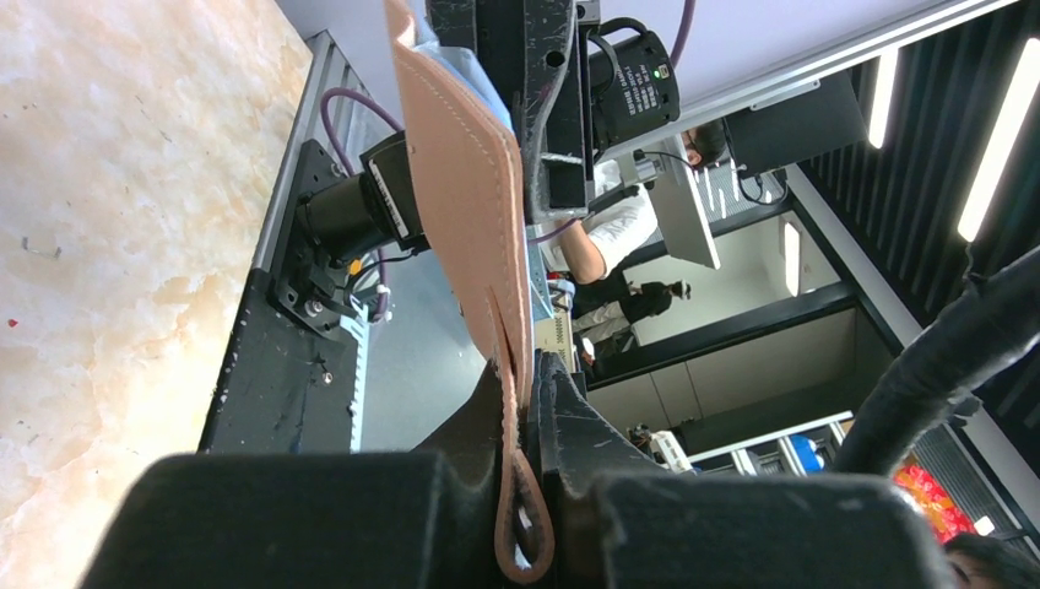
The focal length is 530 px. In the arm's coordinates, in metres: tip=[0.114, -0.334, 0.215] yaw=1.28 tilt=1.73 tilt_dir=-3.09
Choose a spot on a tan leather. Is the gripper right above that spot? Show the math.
Tan leather: at (464, 150)
Going straight down, the gripper lands at: (13, 561)
Error right in the picture ~ -0.061 m (as if seen from straight overhead; perspective puts the point's pixel right of the landing spot)
Error up in the picture ~ -0.008 m (as if seen from straight overhead; perspective puts the point's pixel above the landing spot)
Picture right, in the arm's axes = (cos(yaw), sin(yaw)) = (cos(1.28), sin(1.28)) = (0.287, 0.958)
Picture up, in the arm's axes = (-sin(yaw), cos(yaw)) = (-0.958, 0.287)
Move = error right * picture right + error up * picture up = -0.061 * (0.287, 0.958) + (-0.008) * (-0.958, 0.287) = (-0.010, -0.061) m
Target = tip + move = (0.114, -0.334) + (-0.010, -0.061) = (0.104, -0.395) m
Distance to move = sqrt((-0.010)**2 + (-0.061)**2) = 0.062 m
Lined up (within 0.02 m)? 0.062 >= 0.02, so no
